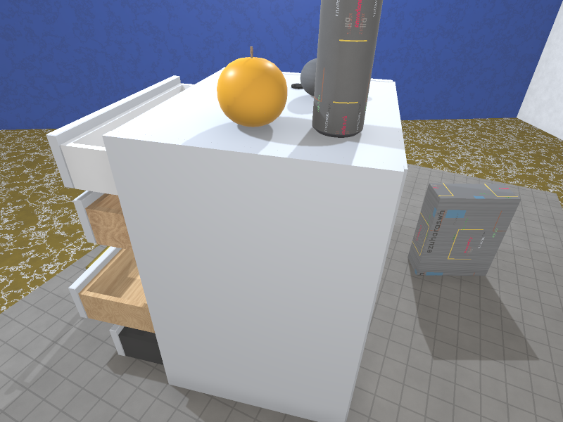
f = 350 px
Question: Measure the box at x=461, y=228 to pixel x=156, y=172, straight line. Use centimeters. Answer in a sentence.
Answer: The 3D distance between the box at x=461, y=228 and pixel x=156, y=172 comes to 63 cm.

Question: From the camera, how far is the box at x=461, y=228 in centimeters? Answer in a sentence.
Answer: Looking through the camera, the box at x=461, y=228 is about 74 cm away.

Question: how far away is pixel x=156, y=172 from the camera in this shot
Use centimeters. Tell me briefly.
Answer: The camera sees pixel x=156, y=172 at a depth of 35 cm.

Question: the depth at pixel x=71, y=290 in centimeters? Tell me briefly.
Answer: The photo places pixel x=71, y=290 at a depth of 53 cm.

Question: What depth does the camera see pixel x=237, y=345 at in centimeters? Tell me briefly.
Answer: Pixel x=237, y=345 is at a depth of 48 cm.

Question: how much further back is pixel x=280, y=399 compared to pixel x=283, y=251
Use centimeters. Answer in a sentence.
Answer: From the camera, pixel x=280, y=399 is more distant than pixel x=283, y=251 by 16 cm.

